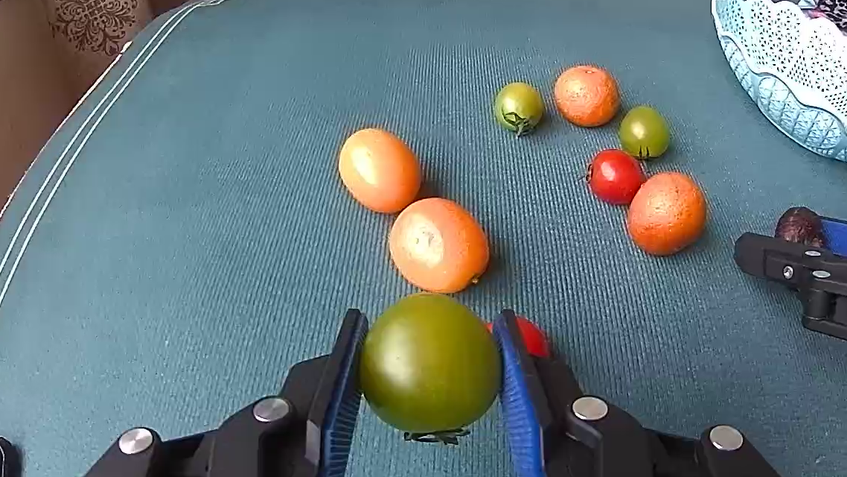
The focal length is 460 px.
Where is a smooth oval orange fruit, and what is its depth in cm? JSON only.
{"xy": [438, 243], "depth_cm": 18.1}
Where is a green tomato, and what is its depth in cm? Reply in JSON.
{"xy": [429, 358], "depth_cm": 9.8}
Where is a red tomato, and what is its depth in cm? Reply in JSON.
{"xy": [615, 176], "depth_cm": 21.4}
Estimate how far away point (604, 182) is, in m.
0.217
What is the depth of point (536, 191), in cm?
23.5
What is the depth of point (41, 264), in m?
0.208
